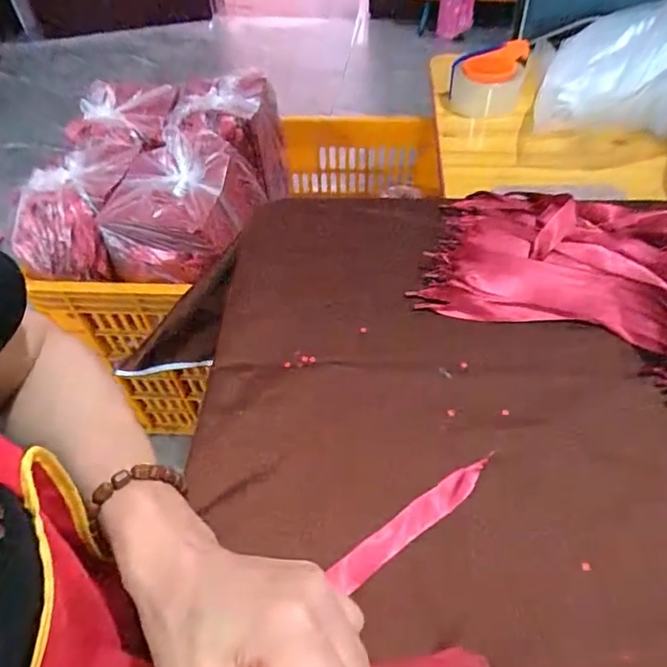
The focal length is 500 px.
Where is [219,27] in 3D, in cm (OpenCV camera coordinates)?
(-56.9, -152.7, 247.4)

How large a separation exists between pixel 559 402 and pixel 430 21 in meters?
2.52

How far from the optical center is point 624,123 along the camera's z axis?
0.70m

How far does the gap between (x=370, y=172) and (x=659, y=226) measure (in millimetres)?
655

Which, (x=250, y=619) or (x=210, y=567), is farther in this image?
(x=210, y=567)

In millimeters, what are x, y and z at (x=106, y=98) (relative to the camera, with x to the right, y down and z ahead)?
(-372, -385, 810)

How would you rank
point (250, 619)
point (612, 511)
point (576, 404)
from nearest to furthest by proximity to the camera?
1. point (250, 619)
2. point (612, 511)
3. point (576, 404)

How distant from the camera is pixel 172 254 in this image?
637 mm

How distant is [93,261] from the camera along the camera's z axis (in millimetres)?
679

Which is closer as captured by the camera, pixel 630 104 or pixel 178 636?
pixel 178 636

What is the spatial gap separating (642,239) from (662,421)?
0.565ft

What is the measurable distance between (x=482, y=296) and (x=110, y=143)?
0.61 m

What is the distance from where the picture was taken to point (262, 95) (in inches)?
33.53

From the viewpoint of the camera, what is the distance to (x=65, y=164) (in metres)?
0.68

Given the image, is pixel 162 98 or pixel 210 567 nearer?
pixel 210 567

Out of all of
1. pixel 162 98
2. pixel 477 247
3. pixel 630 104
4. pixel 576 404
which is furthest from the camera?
pixel 162 98

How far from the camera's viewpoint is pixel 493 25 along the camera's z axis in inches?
87.12

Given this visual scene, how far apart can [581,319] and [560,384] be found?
0.07m

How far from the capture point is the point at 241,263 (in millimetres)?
612

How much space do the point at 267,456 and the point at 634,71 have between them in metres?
0.69

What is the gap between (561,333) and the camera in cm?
43.0

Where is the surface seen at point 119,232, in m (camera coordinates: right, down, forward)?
(-0.273, -0.128, 0.630)

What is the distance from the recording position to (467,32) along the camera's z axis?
92.20 inches
